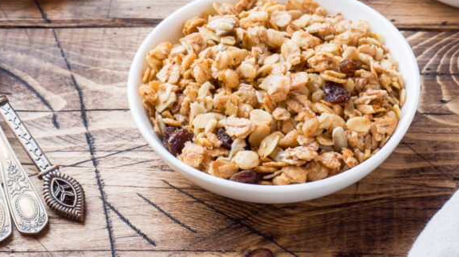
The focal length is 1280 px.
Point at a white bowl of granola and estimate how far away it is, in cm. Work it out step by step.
Location: (275, 91)
Endpoints: (130, 93), (420, 88)
Apparent size = sqrt((420 - 130)^2 + (93 - 88)^2) = 290 px
True size ≈ 12.5 cm
Distance = focal length * true size / apparent size = 1280 * 12.5 / 290 = 55.2 cm
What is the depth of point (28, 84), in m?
0.591
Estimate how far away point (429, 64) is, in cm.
59.6
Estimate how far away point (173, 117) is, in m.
0.546
